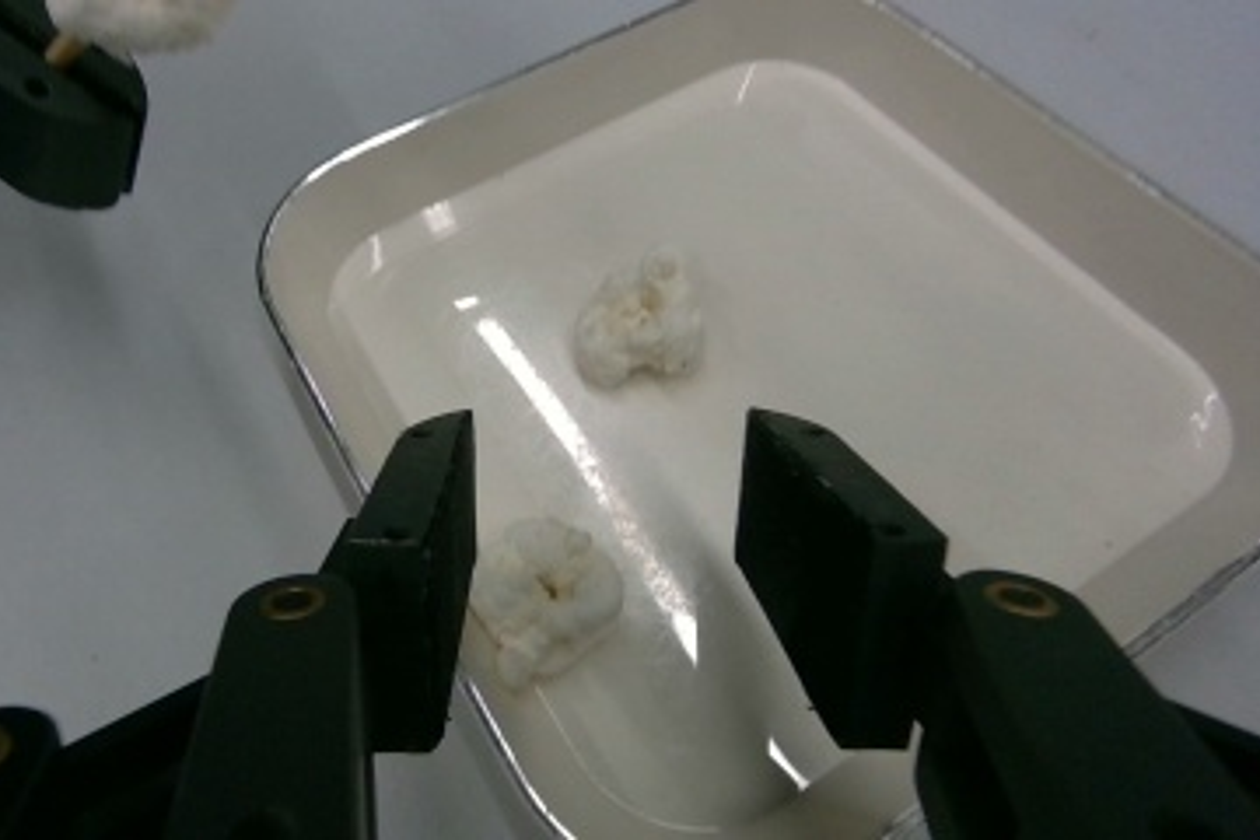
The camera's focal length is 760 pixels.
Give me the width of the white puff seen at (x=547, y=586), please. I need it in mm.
23 millimetres
